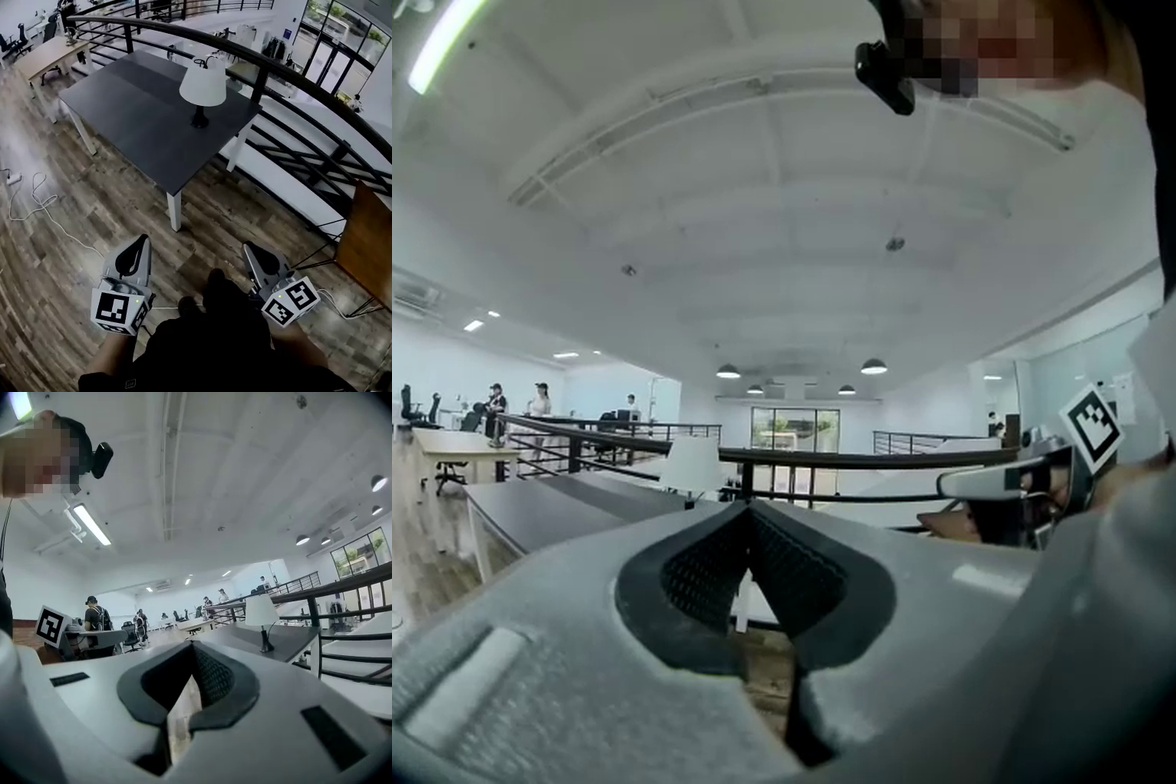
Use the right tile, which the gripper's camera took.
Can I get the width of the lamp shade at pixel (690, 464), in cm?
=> My estimate is 18.0 cm.
